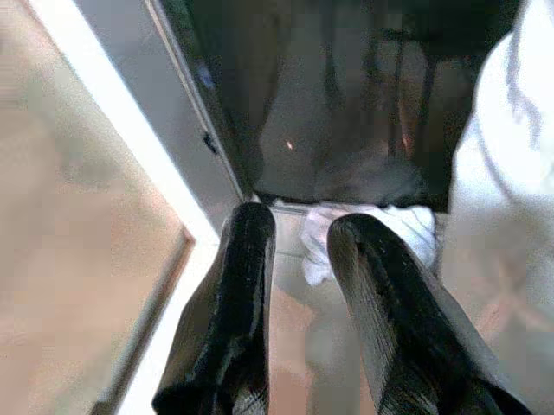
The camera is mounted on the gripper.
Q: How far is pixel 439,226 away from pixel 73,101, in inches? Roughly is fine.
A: 31
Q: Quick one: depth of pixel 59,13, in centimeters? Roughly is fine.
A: 45
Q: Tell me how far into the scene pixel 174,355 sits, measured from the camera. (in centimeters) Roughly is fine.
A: 6
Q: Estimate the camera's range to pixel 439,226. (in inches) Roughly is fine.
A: 33
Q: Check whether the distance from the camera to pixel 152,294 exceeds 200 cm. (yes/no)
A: no
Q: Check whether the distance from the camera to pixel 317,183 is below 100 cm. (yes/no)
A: yes
